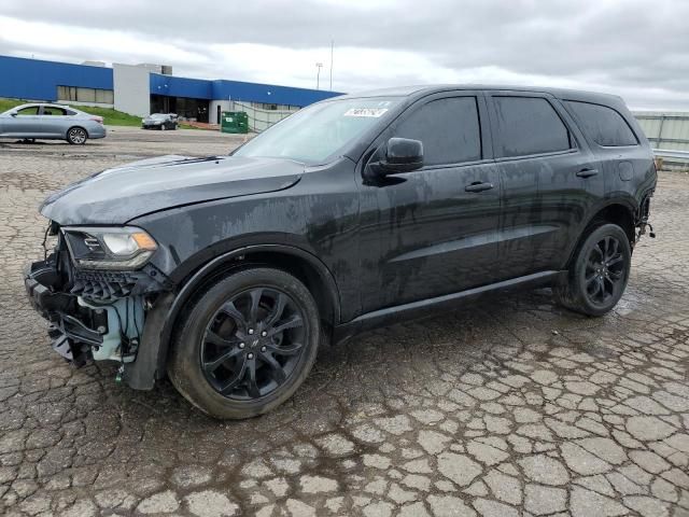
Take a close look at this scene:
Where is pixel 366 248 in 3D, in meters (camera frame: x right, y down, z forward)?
(0.12, -0.06, 3.23)

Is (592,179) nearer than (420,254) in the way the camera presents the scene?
No

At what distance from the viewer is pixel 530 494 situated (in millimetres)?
2520

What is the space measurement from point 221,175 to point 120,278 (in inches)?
30.2

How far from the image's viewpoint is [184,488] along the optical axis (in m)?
2.51

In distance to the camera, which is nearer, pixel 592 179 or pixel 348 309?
pixel 348 309

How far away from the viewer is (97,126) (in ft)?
70.5

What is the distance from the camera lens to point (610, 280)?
4805 mm

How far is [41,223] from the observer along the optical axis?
24.2 feet

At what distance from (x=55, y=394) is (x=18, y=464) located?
677mm

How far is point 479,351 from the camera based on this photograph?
13.3 ft

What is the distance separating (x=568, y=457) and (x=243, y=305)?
175 centimetres

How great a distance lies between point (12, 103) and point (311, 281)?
173 ft

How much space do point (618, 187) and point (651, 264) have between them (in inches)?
109

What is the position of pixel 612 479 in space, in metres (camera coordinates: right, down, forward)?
(1.21, 1.00, 2.64)

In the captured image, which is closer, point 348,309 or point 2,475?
point 2,475

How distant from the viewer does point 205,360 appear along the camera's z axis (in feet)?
9.48

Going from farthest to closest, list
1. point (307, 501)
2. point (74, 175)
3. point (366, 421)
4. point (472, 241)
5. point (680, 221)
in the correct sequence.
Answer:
1. point (74, 175)
2. point (680, 221)
3. point (472, 241)
4. point (366, 421)
5. point (307, 501)

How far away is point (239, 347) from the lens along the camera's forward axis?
2939mm

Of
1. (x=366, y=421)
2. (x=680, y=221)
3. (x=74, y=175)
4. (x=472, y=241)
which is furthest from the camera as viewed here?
(x=74, y=175)

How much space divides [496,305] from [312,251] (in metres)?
2.55

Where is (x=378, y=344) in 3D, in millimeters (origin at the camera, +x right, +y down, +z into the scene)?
(241, 607, 4129)

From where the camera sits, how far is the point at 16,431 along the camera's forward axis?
9.40 feet
